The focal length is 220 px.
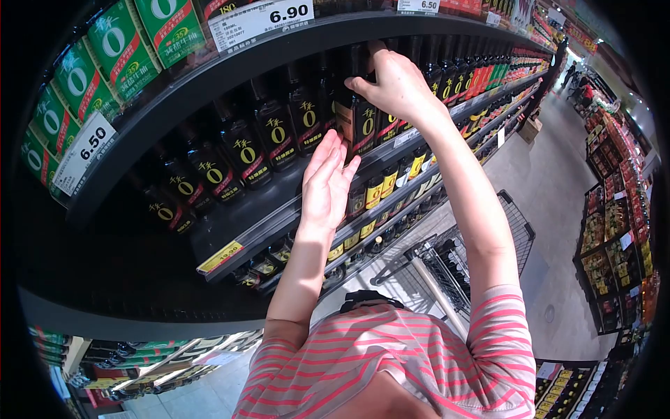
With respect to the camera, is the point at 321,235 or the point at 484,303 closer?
the point at 484,303

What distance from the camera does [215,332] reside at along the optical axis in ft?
1.360

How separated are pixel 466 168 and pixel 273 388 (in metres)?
0.348

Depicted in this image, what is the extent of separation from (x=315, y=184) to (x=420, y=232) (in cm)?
140.0

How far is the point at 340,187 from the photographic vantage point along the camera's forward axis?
1.082 feet

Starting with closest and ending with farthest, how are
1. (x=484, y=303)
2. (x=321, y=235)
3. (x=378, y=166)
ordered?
(x=484, y=303) → (x=321, y=235) → (x=378, y=166)

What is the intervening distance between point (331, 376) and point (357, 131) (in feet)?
1.190

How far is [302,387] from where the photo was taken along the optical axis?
18.6 cm

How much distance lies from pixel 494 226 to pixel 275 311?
1.226ft

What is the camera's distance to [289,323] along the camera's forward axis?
0.343 metres

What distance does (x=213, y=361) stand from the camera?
0.685 m

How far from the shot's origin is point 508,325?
0.159 metres

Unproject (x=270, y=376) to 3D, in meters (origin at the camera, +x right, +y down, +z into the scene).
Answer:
(-0.085, 0.192, 0.205)

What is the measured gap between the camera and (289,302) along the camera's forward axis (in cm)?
34.0

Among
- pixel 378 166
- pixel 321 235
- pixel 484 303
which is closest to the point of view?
pixel 484 303

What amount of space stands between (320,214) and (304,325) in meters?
0.216

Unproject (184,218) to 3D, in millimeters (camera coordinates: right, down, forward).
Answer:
(-301, -5, 339)

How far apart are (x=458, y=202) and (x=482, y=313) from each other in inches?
5.79

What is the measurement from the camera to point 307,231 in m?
0.309

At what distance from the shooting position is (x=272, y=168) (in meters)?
0.402

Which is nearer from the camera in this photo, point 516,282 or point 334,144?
point 516,282

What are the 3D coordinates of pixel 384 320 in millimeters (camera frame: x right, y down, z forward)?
(70, 152, 300)
